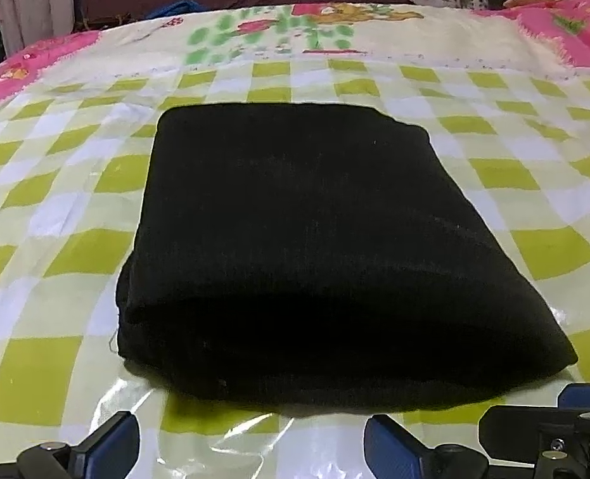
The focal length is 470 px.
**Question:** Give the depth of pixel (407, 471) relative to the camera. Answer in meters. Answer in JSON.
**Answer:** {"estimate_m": 0.105}

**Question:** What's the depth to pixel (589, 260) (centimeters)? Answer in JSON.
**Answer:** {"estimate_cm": 28.7}

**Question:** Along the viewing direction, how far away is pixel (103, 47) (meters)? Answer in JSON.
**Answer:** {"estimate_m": 1.056}

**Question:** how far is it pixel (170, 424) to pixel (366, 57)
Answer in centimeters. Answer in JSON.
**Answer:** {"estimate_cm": 66.5}

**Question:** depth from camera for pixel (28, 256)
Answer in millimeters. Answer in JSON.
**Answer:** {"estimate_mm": 320}

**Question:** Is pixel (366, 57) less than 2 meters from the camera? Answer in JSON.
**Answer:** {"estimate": true}

